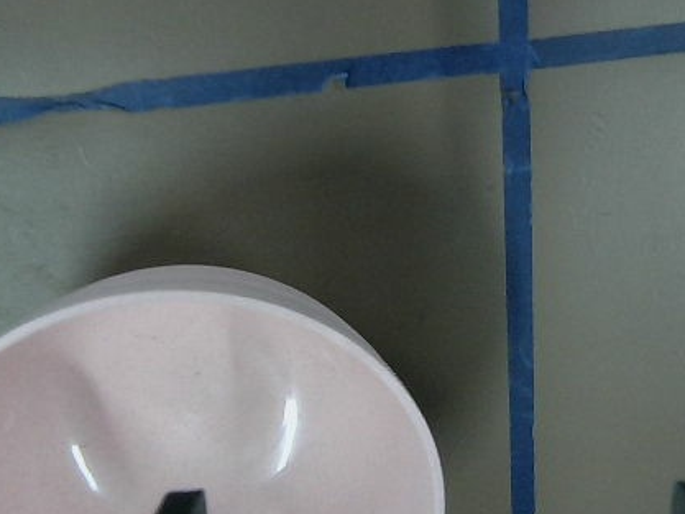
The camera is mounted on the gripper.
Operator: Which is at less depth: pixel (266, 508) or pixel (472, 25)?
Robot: pixel (472, 25)
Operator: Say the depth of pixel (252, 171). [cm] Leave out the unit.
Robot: 23.1
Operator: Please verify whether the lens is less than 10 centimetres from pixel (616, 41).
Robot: no
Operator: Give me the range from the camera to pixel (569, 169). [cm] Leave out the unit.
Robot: 23.9
